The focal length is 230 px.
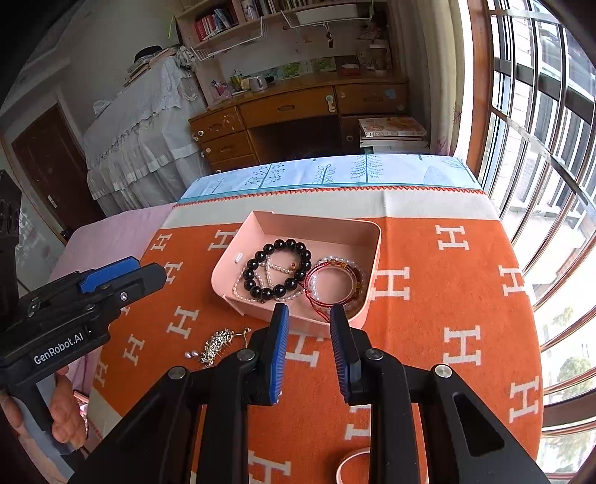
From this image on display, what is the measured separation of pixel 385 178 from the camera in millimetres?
377

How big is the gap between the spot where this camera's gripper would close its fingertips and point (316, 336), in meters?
0.115

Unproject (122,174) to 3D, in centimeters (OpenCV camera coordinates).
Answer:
(-142.2, -62.6, 123.5)

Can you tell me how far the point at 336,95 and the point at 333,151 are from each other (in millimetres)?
481

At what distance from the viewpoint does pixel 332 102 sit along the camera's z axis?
0.890 m

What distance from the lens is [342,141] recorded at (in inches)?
41.36

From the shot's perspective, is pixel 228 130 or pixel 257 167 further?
pixel 228 130

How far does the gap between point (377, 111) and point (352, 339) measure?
110.8 centimetres

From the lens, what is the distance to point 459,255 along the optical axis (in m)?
0.249

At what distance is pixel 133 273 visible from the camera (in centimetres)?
11.7

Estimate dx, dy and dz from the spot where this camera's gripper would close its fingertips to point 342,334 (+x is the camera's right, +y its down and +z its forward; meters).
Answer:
(0.013, -0.003, -0.038)

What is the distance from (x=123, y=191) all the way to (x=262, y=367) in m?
2.035

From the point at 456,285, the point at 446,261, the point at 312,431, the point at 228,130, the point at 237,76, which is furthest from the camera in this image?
the point at 237,76

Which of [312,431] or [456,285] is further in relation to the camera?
[456,285]

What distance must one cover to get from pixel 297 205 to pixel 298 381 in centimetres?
27.0

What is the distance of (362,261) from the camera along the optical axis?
0.273 meters

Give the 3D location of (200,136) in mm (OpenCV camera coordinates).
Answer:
(-638, -708, 1116)

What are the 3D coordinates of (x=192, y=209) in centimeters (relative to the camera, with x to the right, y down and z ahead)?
(-25.8, -10.4, 45.6)

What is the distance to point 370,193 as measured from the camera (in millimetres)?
356

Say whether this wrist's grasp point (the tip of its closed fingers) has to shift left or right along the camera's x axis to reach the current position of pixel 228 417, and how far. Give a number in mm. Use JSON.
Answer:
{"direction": "left", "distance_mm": 23}

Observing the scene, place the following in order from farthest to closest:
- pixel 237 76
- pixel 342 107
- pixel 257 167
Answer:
pixel 237 76, pixel 342 107, pixel 257 167

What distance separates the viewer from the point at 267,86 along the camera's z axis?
1085mm

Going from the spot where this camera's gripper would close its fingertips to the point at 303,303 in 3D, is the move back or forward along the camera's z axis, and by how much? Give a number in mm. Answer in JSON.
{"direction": "forward", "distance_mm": 129}

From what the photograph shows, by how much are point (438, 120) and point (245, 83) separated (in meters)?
1.251

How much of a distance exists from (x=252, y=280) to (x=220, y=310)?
6.1cm

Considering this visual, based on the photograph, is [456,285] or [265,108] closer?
[456,285]

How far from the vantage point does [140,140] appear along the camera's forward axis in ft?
3.467
